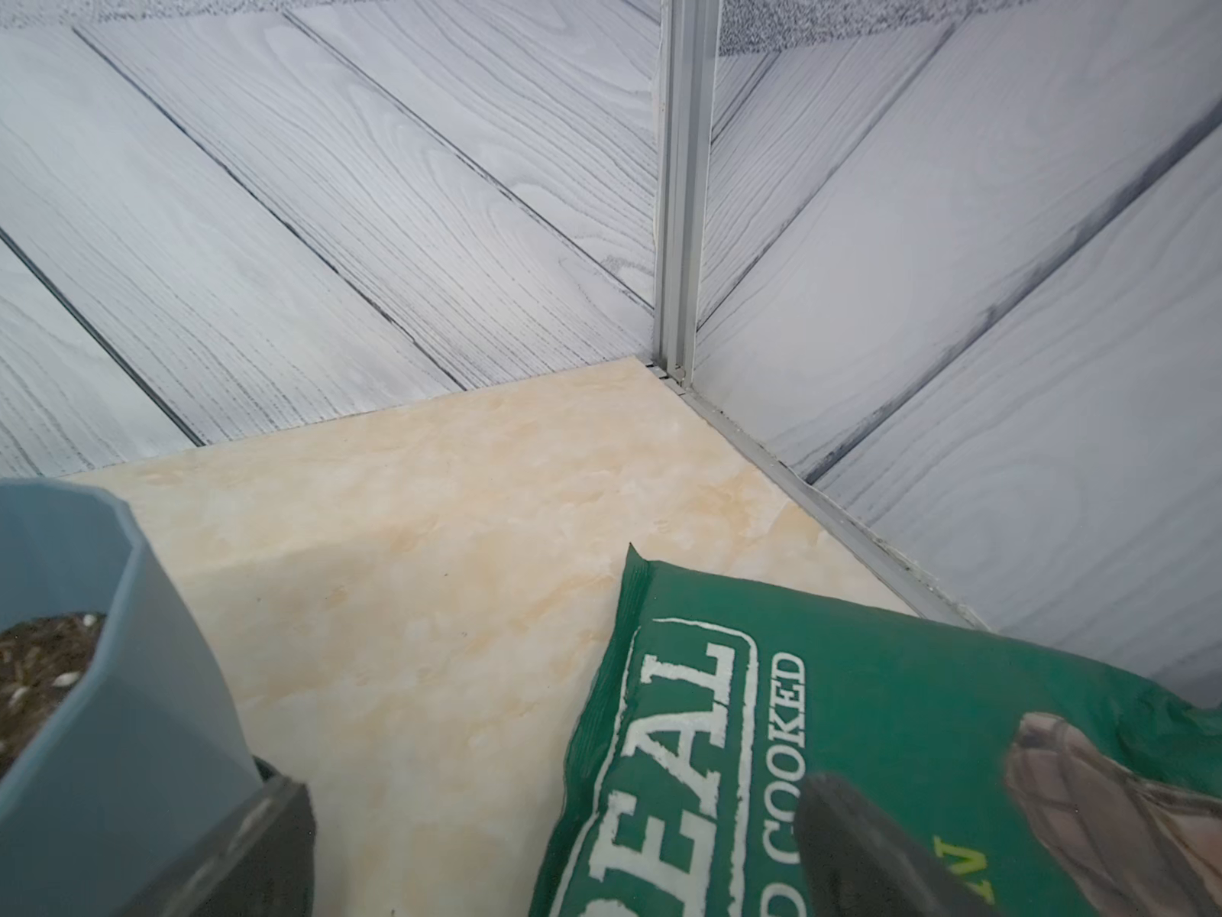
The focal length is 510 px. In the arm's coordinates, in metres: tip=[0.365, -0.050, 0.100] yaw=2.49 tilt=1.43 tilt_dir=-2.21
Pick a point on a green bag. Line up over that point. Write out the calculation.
Green bag: at (1093, 797)
Spot straight below the gripper: below the image
Error right in the image: about 0.147 m
Error up in the image: about 0.024 m
Image right, in the arm's axes = (cos(yaw), sin(yaw)) = (cos(2.49), sin(2.49)) = (-0.795, 0.606)
Image up, in the arm's axes = (-sin(yaw), cos(yaw)) = (-0.606, -0.795)
Move = error right * image right + error up * image up = 0.147 * (-0.795, 0.606) + 0.024 * (-0.606, -0.795) = (-0.131, 0.070) m
Goal = tip + move = (0.365, -0.050) + (-0.131, 0.070) = (0.234, 0.020) m
Distance to move = sqrt((-0.131)^2 + 0.070^2) = 0.149 m
Lined up before the move (within 0.02 m)? 0.149 >= 0.02, so no
